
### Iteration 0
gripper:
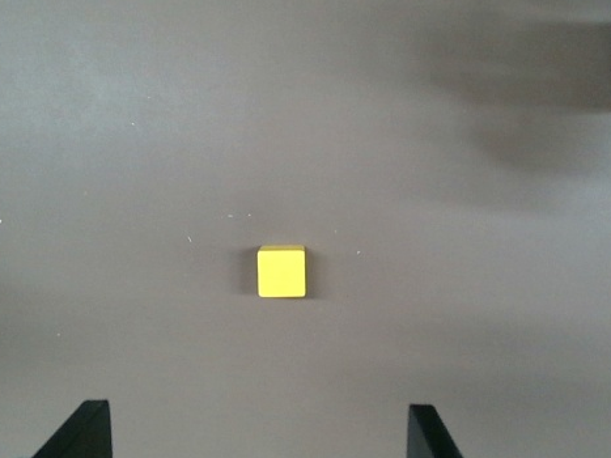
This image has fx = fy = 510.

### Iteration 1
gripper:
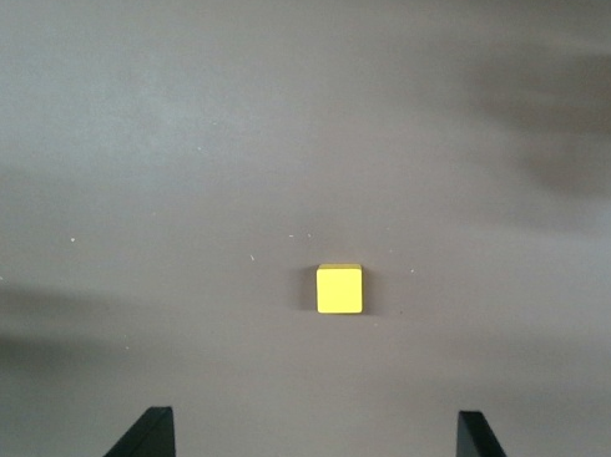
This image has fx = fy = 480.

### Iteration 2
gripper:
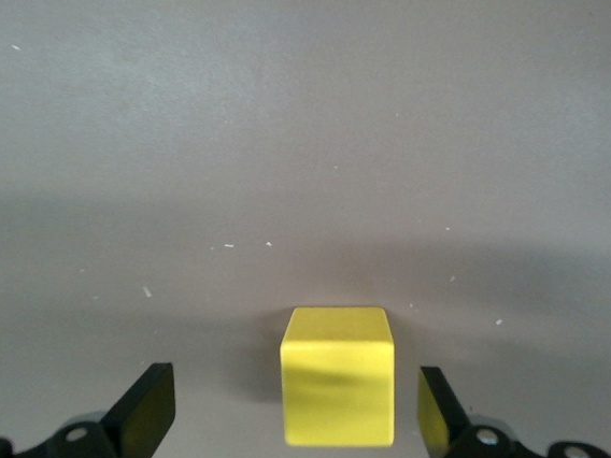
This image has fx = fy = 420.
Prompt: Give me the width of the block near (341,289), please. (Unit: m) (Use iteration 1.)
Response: Probably around 0.054 m.

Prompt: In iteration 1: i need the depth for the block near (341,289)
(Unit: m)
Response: Its depth is about 0.538 m.

